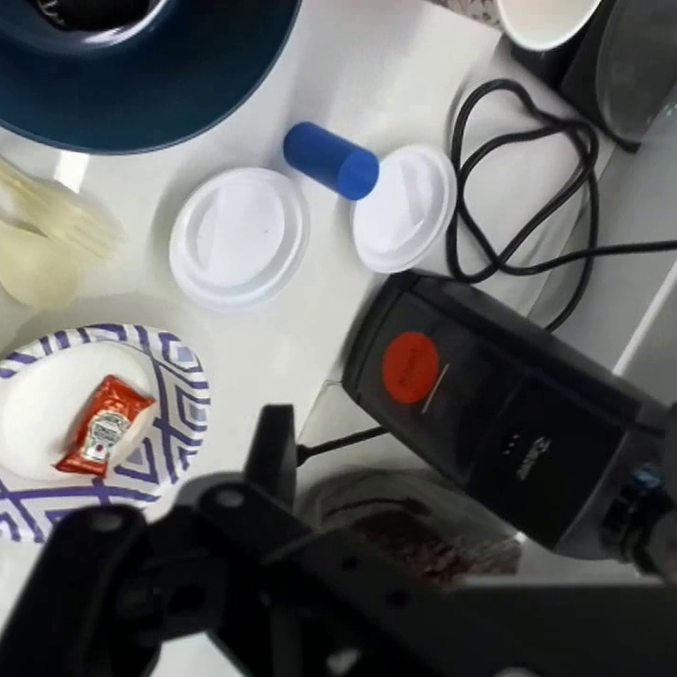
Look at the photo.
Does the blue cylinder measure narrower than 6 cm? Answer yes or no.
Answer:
yes
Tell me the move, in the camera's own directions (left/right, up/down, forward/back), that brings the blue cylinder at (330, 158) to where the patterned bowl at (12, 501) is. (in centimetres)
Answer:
left: 18.8, down: 19.8 and forward: 1.8
